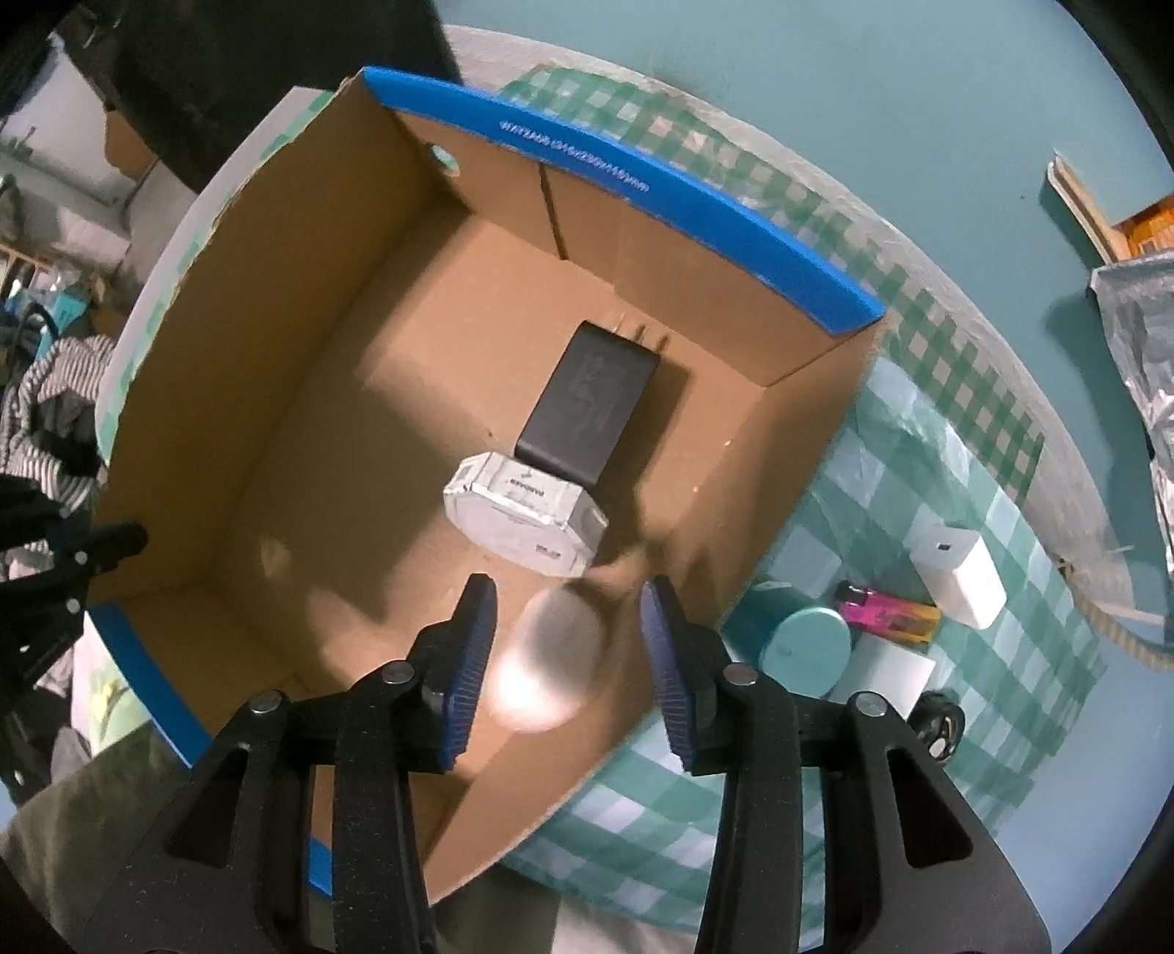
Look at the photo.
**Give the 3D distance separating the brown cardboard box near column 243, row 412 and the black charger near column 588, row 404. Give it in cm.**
18.7 cm.

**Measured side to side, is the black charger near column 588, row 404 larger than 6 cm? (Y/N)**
N.

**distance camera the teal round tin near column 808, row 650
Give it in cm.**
14.7 cm.

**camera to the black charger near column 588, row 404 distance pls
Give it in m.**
0.178 m.

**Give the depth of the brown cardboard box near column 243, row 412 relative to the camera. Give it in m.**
0.199 m.

